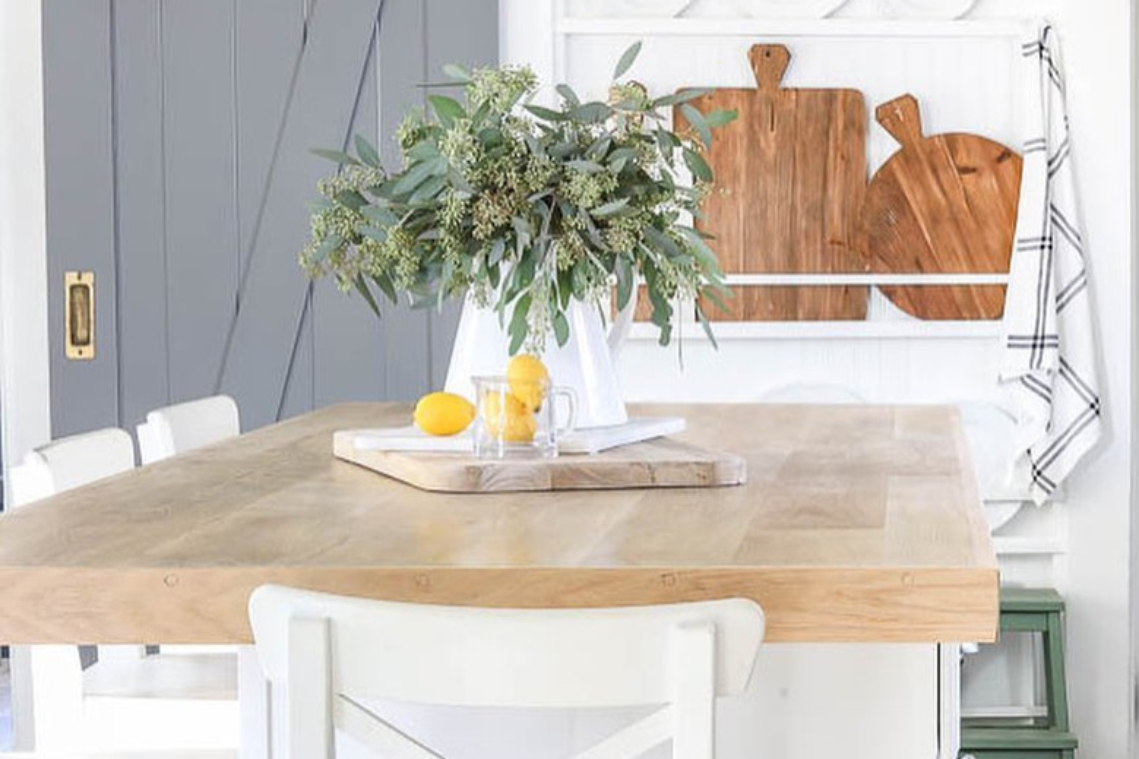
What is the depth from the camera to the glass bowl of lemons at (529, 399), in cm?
243.8
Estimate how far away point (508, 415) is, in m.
2.424
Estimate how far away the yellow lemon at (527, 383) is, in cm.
245.7
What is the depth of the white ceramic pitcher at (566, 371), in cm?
267.0
